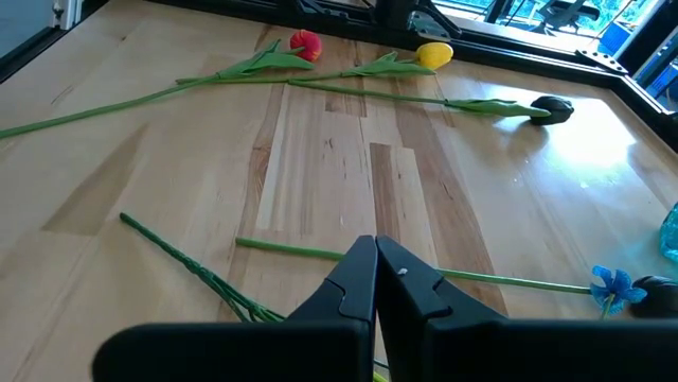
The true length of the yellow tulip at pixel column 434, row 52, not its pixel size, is 5 cm.
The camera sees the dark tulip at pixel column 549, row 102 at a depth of 40 cm.
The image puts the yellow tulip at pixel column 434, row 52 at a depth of 44 cm.
